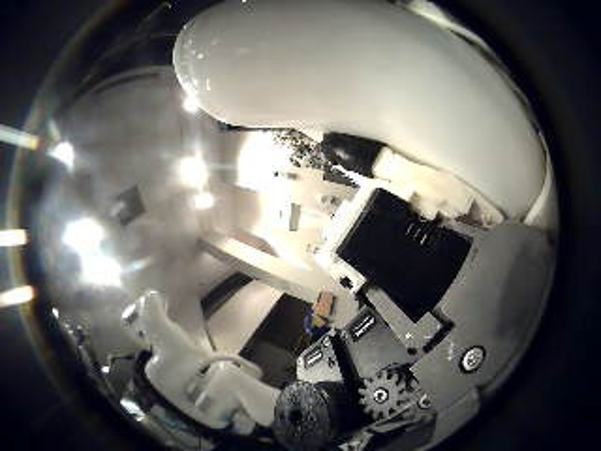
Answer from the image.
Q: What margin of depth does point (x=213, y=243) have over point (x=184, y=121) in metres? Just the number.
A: 1.29
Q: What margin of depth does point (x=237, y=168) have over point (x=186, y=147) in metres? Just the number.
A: 0.94
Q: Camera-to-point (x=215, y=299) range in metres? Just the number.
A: 3.66
